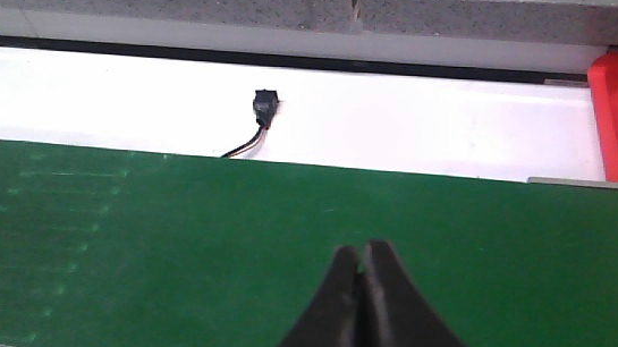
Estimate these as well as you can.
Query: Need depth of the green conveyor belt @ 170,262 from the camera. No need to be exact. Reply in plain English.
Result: It's 34 cm away.
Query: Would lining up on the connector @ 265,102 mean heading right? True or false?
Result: false
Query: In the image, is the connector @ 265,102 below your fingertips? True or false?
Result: False.
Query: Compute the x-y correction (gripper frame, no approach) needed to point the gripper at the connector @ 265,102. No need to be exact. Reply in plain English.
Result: Shift 9 cm to the left and 8 cm down.
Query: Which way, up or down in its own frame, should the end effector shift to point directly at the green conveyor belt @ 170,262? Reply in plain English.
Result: Shift down.
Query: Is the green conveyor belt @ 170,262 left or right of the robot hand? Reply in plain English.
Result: I'm going with left.
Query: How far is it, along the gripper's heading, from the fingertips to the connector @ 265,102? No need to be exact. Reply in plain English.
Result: Roughly 39 cm ahead of the tips.
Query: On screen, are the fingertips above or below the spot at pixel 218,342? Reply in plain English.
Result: The fingertips appear above the spot at pixel 218,342 in the camera image.
